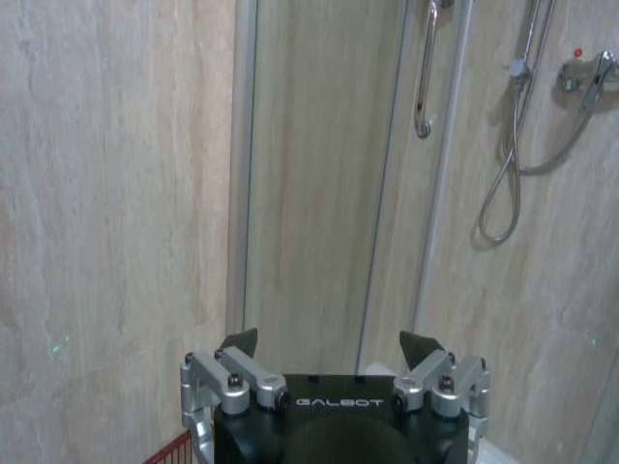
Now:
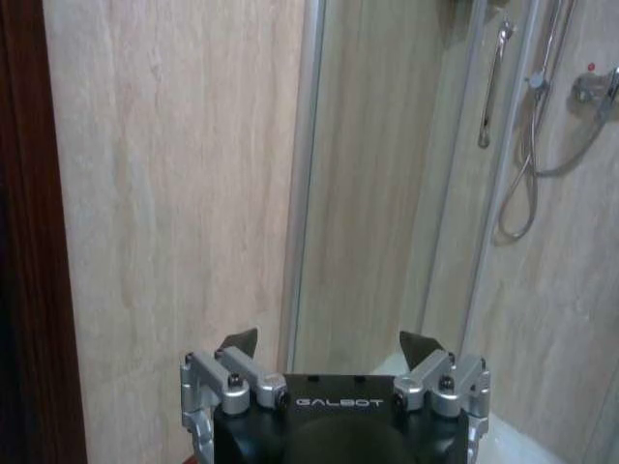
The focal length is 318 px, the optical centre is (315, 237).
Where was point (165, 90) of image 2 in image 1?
[46, 70]
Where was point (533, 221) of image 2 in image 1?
[516, 224]
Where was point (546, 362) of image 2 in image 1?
[531, 379]
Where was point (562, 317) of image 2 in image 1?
[547, 330]
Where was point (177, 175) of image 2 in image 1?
[71, 172]
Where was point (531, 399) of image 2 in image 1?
[515, 419]
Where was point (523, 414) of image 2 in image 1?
[507, 435]
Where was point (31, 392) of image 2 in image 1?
out of view
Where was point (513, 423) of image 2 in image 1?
[496, 445]
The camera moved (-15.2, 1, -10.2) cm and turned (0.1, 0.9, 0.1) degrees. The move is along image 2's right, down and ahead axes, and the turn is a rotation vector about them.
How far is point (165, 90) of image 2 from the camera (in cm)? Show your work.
Same point in image 1: (46, 70)
Lens distortion: small, but non-square pixels can throw off triangulation
Estimated depth ≈ 59.2 cm
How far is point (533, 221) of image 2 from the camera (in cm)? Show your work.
Same point in image 1: (516, 224)
Lens distortion: small
Without the rotation = (516, 224) rotated by (-0.1, -0.9, -0.1) degrees = (509, 224)
Shift in x = 509 − 533 = -24 px
Pixels from centre = 509 − 315 = 194 px
Depth = (focal length × move right − pixels from centre × move ahead) / shift = (318 × (-15.2) − 194 × (-10.2)) / (-24) = (-4833.6 − (-1978.8)) / (-24) = -2854.8 / (-24) = 119.0 cm
